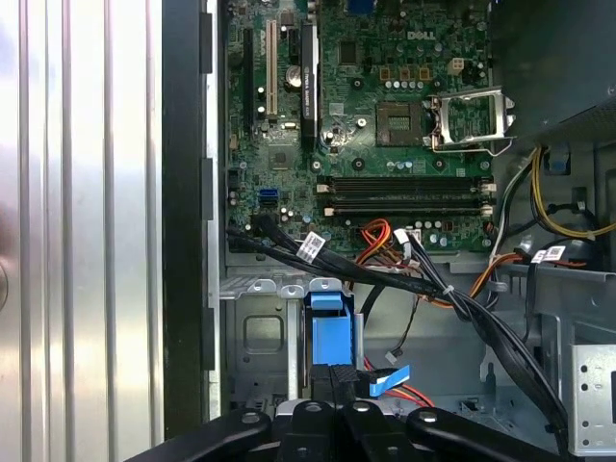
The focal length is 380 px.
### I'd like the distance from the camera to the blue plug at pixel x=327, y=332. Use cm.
20.8

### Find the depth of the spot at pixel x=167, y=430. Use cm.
18.7

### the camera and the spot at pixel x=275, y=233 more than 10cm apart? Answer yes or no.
yes

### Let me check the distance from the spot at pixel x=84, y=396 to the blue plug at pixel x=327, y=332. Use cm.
28.6

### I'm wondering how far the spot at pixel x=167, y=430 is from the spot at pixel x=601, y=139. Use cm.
38.7

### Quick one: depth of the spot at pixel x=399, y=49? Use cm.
34.7

